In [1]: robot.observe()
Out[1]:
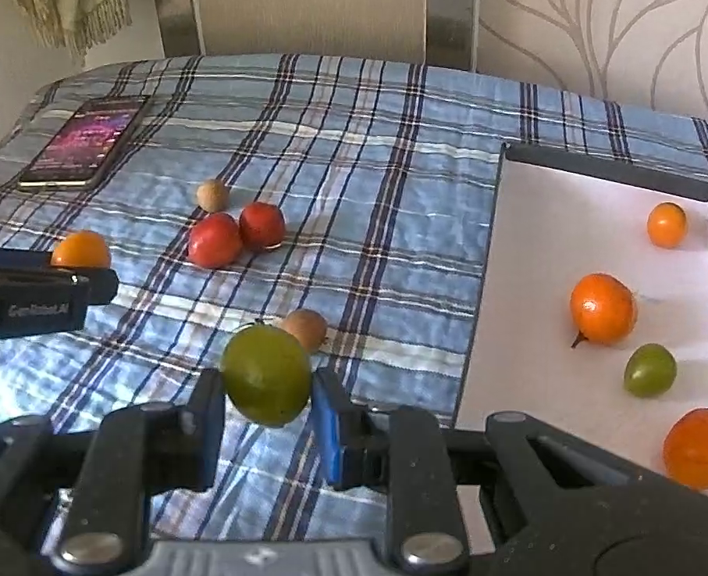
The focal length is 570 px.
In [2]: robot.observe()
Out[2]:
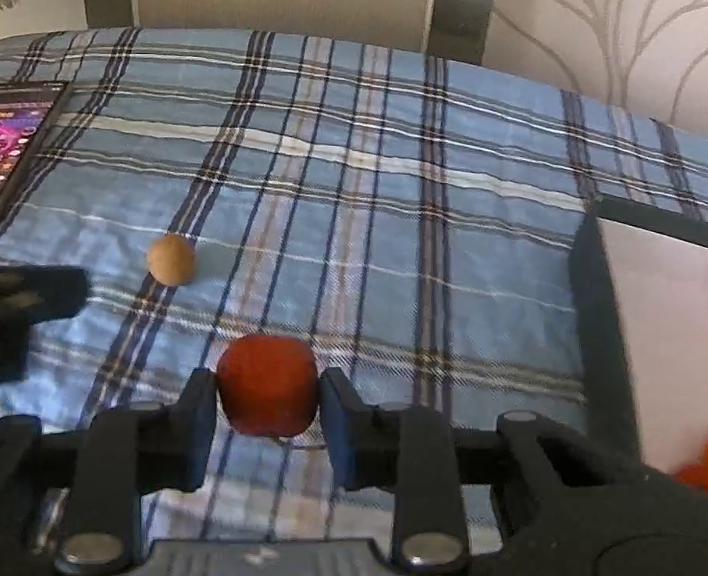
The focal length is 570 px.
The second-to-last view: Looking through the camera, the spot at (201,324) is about three hundred twenty millimetres away.
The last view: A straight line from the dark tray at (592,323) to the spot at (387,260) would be one hundred four millimetres long.
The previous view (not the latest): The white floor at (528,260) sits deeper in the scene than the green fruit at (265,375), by two hundred eleven millimetres.
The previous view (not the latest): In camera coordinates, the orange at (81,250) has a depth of two hundred sixty-six millimetres.
